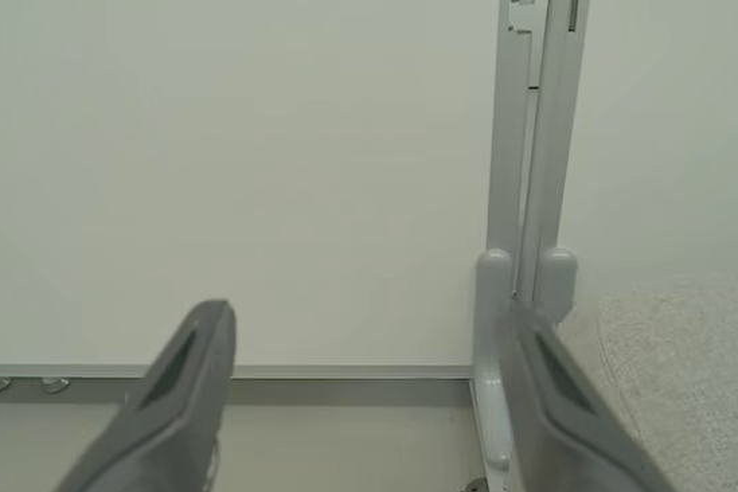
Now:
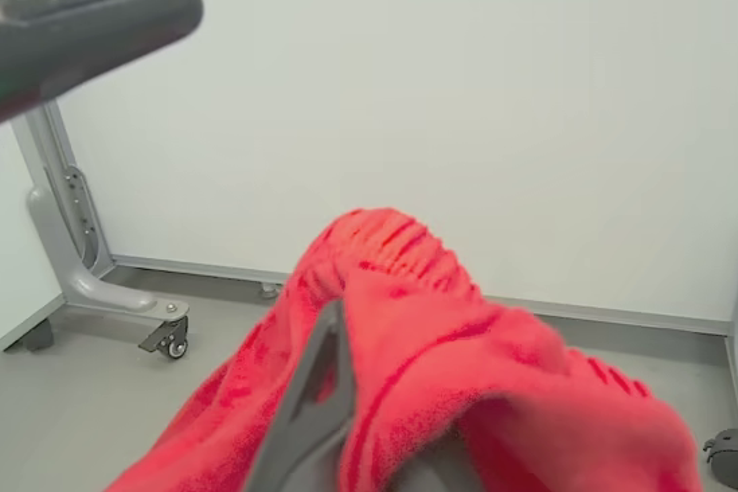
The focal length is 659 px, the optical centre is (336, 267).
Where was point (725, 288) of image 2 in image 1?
[461, 333]
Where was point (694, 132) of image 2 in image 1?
[410, 185]
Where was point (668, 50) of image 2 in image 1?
[376, 105]
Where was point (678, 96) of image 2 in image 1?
[391, 150]
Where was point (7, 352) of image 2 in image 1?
out of view
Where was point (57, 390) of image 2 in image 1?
out of view
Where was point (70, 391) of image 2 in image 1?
out of view
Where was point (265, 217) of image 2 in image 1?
out of view
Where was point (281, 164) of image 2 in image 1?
out of view
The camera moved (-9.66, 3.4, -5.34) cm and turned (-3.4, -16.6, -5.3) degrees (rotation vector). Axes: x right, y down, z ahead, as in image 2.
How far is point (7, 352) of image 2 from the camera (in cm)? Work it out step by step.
Same point in image 1: out of view, so can't triangulate
Estimated depth ≈ 104.9 cm
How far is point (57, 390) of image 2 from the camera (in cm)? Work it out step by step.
Same point in image 1: out of view, so can't triangulate
Estimated depth ≈ 95.1 cm
